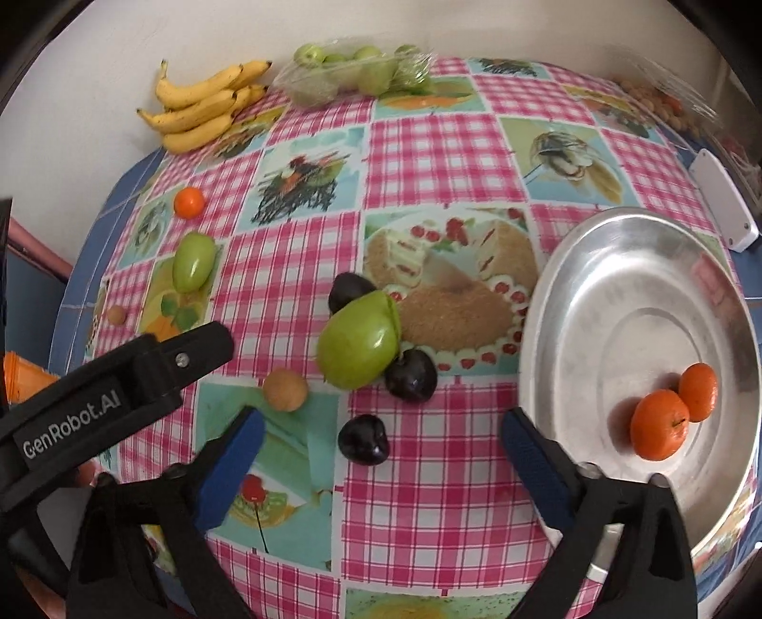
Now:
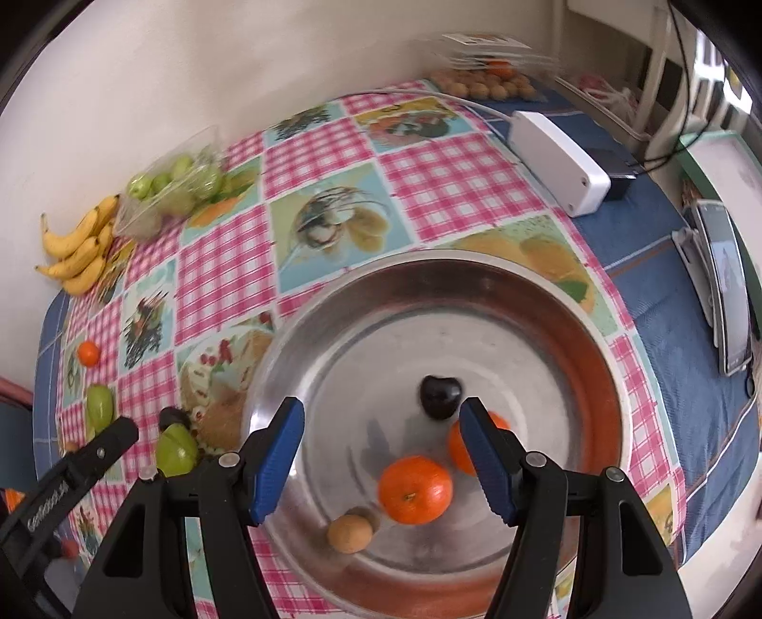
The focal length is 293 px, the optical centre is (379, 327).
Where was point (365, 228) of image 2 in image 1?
[603, 180]
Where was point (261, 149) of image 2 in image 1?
[466, 72]
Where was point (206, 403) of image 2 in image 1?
[414, 283]
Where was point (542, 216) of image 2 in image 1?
[714, 238]
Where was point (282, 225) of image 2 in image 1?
[519, 141]
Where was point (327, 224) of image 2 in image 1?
[570, 160]
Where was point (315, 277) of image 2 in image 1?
[567, 200]
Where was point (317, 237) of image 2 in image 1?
[562, 167]
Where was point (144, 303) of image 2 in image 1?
[304, 160]
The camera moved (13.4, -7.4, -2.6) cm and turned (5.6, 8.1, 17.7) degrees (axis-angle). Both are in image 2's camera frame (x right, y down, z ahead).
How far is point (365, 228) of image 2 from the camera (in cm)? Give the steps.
In image 1: (603, 180)
Lens distortion: too large to triangulate
Estimated depth ≈ 23.4 cm
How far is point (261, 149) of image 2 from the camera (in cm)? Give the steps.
In image 1: (466, 72)
Lens distortion: too large to triangulate
Estimated depth ≈ 32.3 cm
